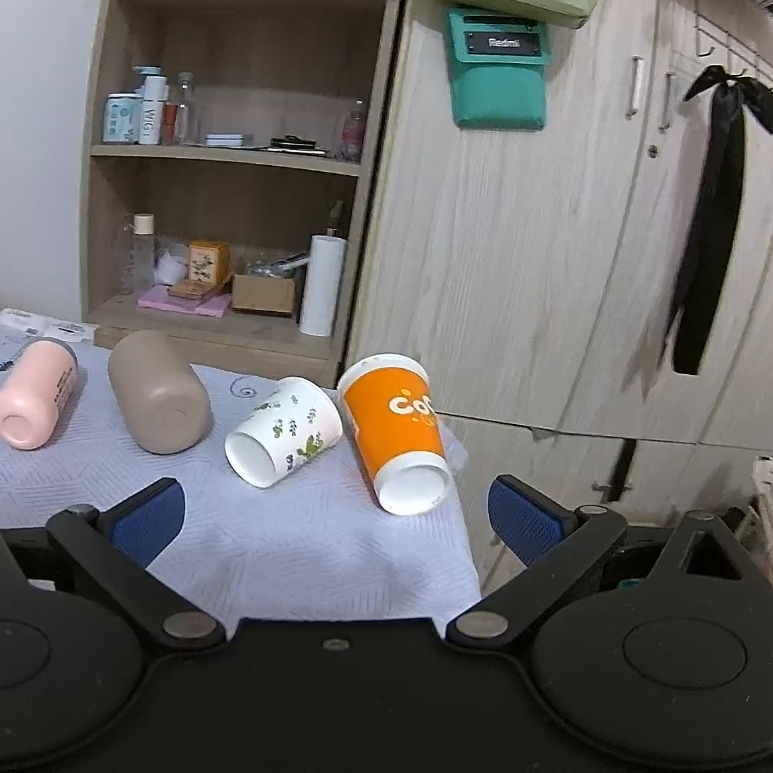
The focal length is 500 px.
Question: Tell me the width of the white floral paper cup at [283, 440] in the real world.
Options: 3.3 cm | 10.7 cm | 6.0 cm | 19.2 cm
Answer: 6.0 cm

Question: Let me know the length of the white floral paper cup at [283, 440].
Options: 17.5 cm | 10.1 cm
Answer: 10.1 cm

Question: How far is the teal pouch from where the picture was taken?
Options: 117.8 cm | 253.8 cm | 54.6 cm
Answer: 54.6 cm

Question: how far away is the white floral paper cup at [283, 440] from the camera in this shot
Options: 18.4 cm | 37.8 cm
Answer: 37.8 cm

Question: Estimate depth: the orange paper cup at [398, 432].
Options: 23.2 cm | 38.9 cm | 65.3 cm
Answer: 38.9 cm

